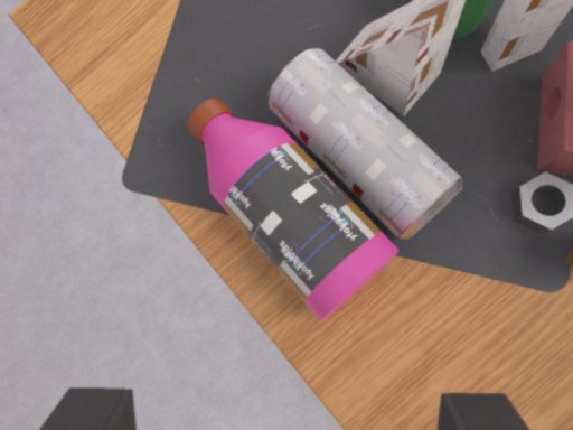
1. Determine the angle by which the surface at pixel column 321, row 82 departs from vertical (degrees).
82°
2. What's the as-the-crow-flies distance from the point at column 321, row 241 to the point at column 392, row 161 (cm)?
6.4 centimetres
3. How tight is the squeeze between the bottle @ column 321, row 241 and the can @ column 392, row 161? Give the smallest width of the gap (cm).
0.6 centimetres
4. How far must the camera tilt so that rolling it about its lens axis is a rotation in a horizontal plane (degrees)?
15°
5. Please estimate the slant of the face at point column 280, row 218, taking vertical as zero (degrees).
73°
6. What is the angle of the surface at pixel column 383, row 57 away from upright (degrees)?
0°
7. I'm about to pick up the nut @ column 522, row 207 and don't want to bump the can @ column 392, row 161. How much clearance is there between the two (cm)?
3.8 centimetres
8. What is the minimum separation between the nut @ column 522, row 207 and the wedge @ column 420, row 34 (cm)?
9.0 centimetres
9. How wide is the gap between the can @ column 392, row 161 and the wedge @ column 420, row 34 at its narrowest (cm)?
0.9 centimetres
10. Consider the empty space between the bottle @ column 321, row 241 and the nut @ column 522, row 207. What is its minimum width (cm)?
8.2 centimetres
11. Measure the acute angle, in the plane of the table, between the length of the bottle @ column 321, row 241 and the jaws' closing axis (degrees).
48°
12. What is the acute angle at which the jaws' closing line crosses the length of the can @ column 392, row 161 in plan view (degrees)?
48°
